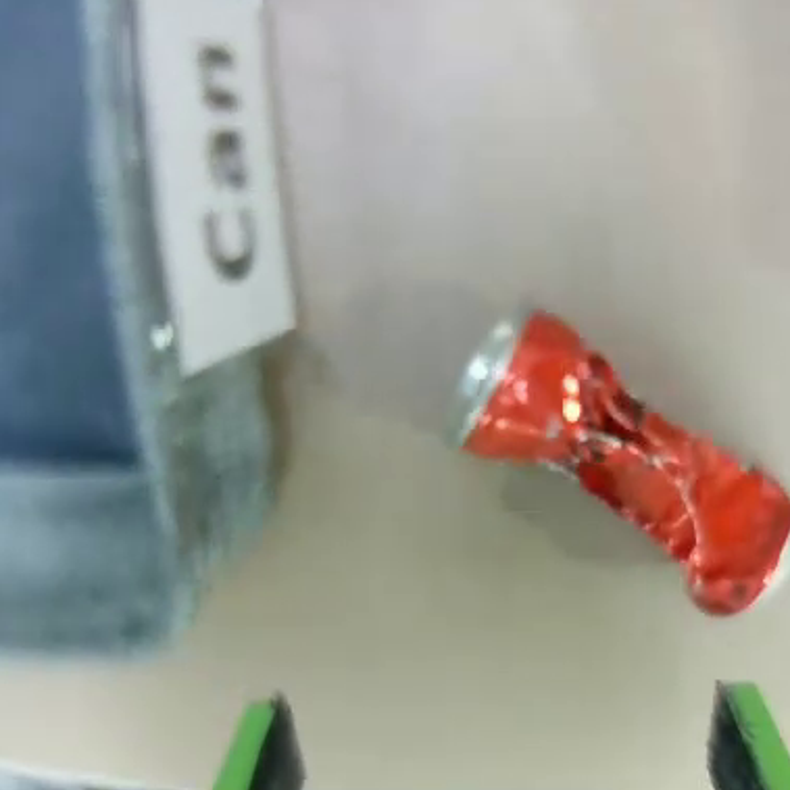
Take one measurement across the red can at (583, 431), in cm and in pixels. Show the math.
Physical size ~ 12.3 cm
Edge pixels: (474, 358), (778, 563)
Apparent size = sqrt((778 - 474)**2 + (563 - 358)**2) = 367 px
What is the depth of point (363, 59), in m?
0.22
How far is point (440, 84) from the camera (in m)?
0.22
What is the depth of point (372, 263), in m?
0.24
